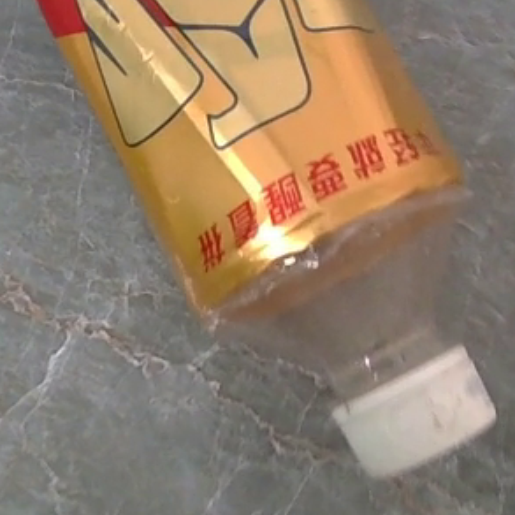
How long is the white cap in reality? A rough figure will do.
Answer:
3 cm
i need the depth for the white cap
A: 7 cm B: 13 cm C: 4 cm
Answer:
B
width check, the white cap vs 2.7 cm: is it wider
A: Yes B: No
Answer:
B
